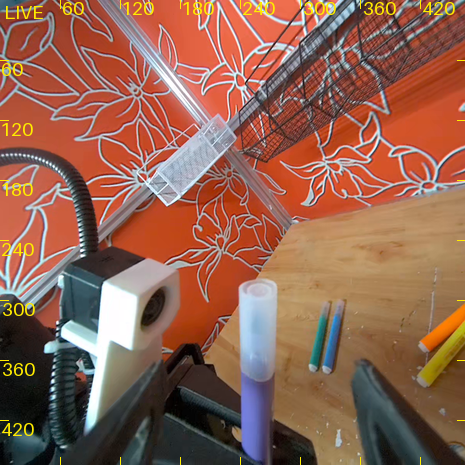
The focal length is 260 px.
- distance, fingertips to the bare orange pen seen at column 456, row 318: 14.5 inches.
